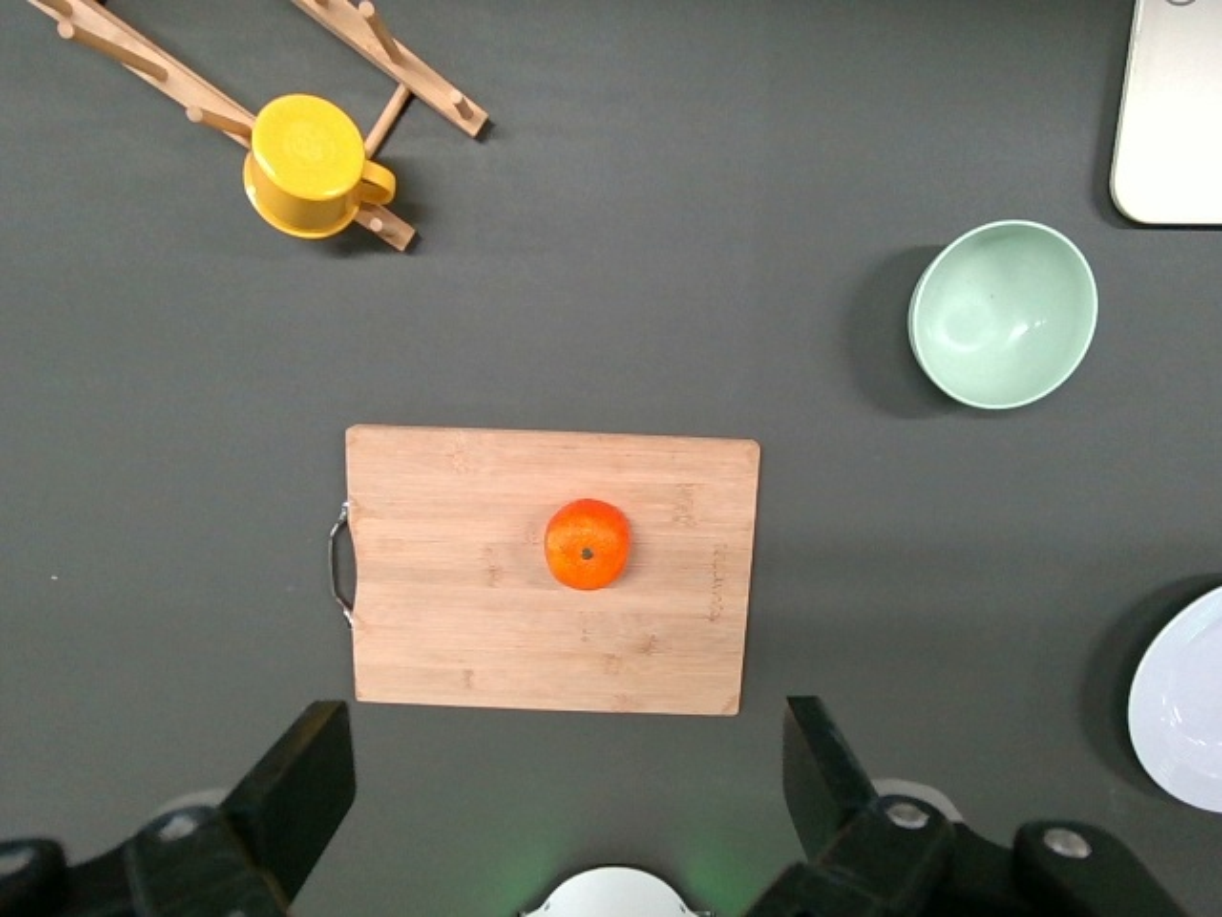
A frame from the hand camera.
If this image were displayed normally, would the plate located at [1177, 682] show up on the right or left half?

right

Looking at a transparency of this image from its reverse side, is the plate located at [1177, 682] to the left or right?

left

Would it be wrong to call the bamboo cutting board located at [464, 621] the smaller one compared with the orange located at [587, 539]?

yes

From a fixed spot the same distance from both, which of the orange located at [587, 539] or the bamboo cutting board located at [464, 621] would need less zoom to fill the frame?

the bamboo cutting board

